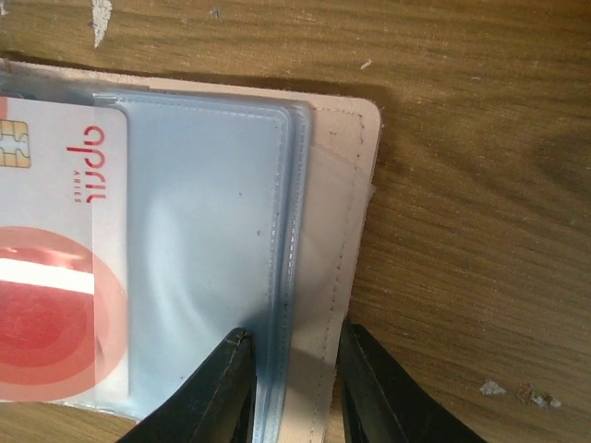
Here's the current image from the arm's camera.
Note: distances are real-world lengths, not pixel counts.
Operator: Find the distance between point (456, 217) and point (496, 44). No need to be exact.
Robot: 4 cm
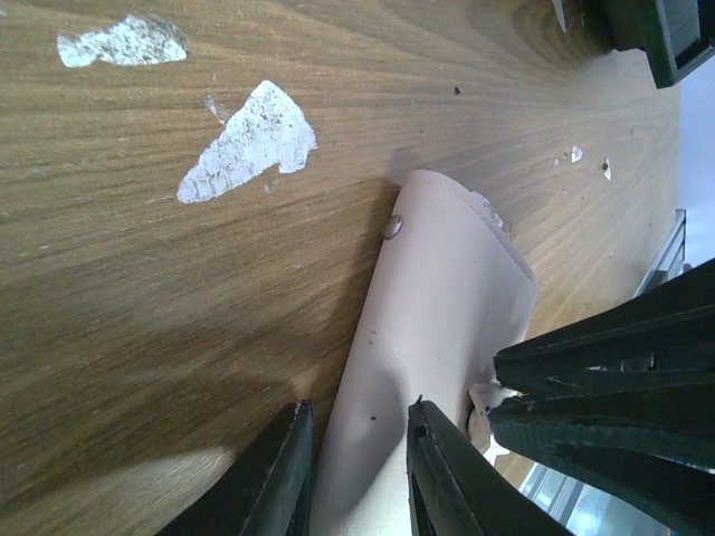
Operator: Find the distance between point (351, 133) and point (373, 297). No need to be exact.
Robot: 4 cm
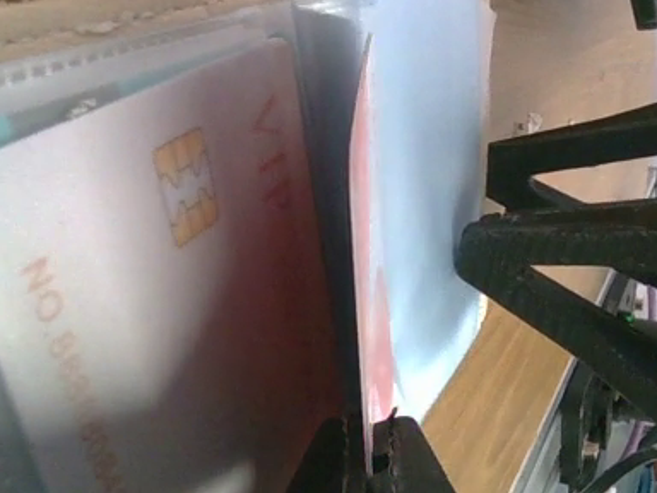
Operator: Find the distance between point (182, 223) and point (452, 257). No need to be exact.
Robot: 9 cm
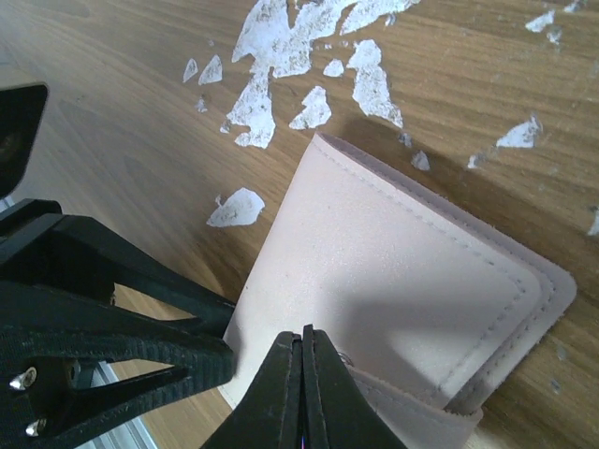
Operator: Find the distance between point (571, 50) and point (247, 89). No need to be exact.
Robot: 11 cm
